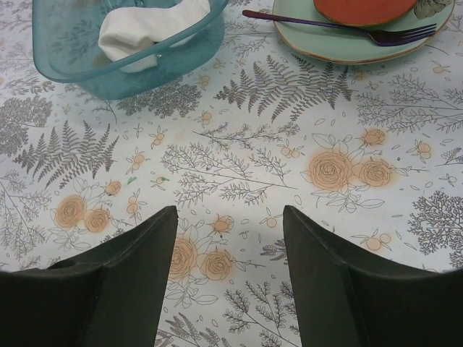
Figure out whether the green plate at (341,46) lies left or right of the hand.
right
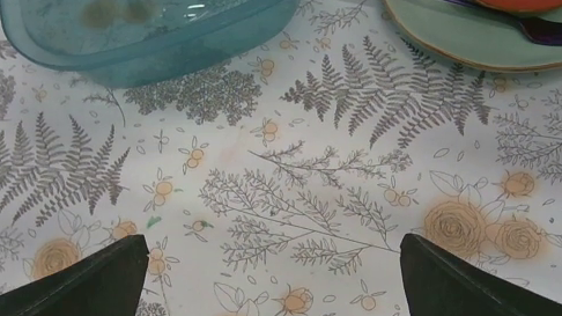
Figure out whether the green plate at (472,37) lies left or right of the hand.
right
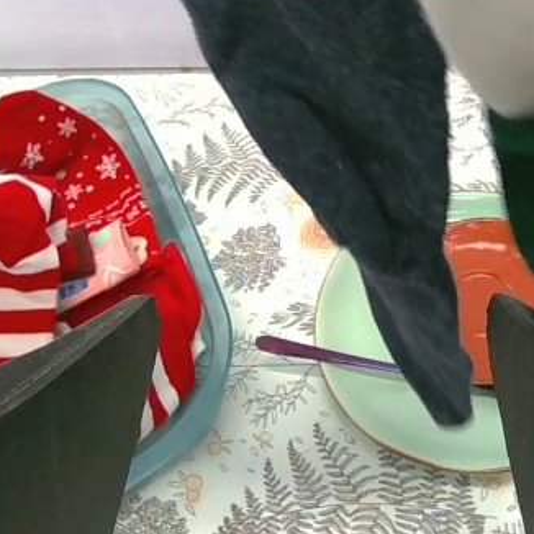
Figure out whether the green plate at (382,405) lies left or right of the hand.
right
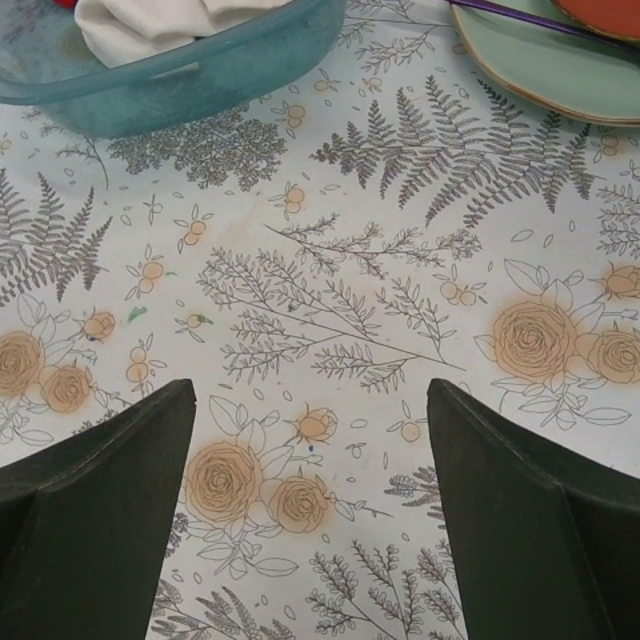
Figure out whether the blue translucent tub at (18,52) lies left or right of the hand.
left
